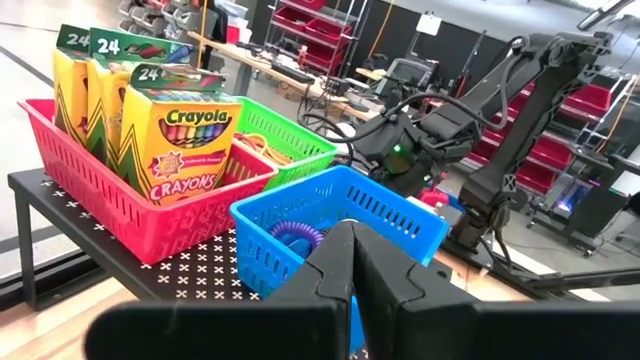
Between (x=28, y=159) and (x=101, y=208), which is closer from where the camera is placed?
(x=101, y=208)

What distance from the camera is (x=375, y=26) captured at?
4.392m

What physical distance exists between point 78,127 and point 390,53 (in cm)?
460.3

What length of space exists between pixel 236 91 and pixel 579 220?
3.637 meters

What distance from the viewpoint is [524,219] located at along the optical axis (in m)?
3.635

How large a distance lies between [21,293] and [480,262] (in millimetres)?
651

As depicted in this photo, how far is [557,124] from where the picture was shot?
11.339ft

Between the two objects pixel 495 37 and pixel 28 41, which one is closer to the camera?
pixel 28 41

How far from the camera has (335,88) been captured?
210.6 centimetres

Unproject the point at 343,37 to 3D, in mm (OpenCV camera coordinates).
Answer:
(289, -2020, 4480)

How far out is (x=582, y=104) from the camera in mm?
3408

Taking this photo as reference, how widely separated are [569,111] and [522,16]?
4.364ft

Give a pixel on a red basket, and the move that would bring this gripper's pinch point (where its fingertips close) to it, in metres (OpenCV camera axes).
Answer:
[110, 190], offset (-0.138, -0.015, 0.085)

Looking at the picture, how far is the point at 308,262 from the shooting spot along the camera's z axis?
0.075 metres

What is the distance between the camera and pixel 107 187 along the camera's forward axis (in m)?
0.192

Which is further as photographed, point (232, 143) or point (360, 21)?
point (360, 21)

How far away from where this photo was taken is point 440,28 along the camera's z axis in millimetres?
3977

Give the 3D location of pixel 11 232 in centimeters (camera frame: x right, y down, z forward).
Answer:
(-128.0, 20.4, 132.0)
